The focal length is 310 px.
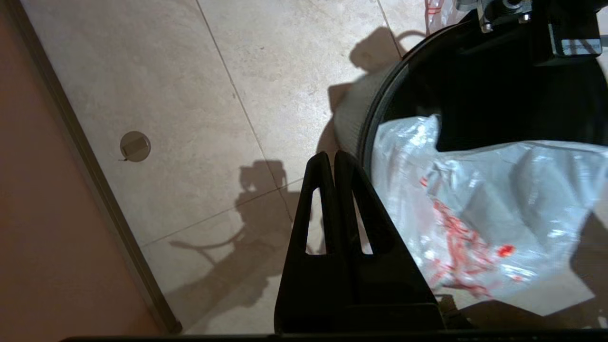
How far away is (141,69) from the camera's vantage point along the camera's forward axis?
56.7 centimetres

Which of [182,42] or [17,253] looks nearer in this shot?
[17,253]

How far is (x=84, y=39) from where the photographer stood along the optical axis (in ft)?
1.837

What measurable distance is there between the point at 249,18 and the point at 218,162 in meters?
0.268

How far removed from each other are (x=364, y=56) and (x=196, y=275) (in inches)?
21.01

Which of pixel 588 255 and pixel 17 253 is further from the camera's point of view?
pixel 588 255

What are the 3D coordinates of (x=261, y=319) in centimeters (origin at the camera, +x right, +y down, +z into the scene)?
(-8.0, 28.9, 62.4)

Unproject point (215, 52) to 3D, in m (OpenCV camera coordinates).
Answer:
(-0.157, -0.226, 0.564)

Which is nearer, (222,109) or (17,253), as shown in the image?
(17,253)

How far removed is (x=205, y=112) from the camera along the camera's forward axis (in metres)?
0.579

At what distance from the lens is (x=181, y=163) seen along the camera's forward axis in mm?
594

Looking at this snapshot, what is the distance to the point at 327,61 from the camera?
566 millimetres

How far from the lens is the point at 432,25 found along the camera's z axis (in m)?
0.546

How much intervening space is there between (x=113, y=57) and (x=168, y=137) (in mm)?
173

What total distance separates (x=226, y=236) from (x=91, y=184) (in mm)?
257

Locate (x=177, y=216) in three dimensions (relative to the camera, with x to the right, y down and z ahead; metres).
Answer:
(-0.243, 0.080, 0.612)

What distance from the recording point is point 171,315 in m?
0.632

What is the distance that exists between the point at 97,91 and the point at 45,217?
253 mm

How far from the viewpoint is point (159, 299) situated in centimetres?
61.9

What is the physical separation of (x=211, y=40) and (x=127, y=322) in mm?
513

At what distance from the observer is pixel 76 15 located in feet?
1.822
